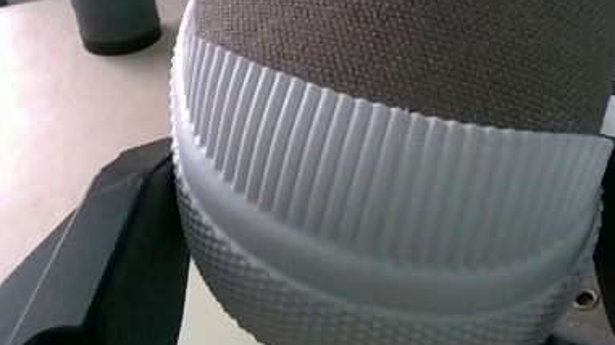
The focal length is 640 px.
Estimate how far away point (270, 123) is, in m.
0.069
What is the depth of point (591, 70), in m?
0.076
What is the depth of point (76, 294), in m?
0.063
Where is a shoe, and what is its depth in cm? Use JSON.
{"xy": [404, 24], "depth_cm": 6.8}
